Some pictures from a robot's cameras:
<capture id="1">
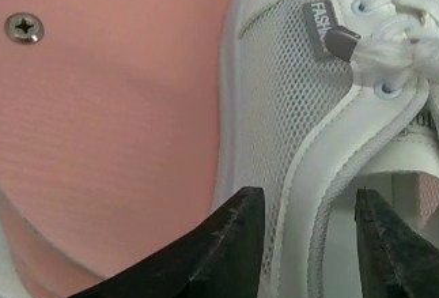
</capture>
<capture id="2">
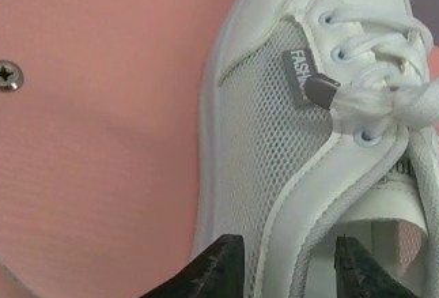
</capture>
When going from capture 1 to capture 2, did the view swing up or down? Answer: Up.
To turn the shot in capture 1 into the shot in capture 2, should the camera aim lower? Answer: No.
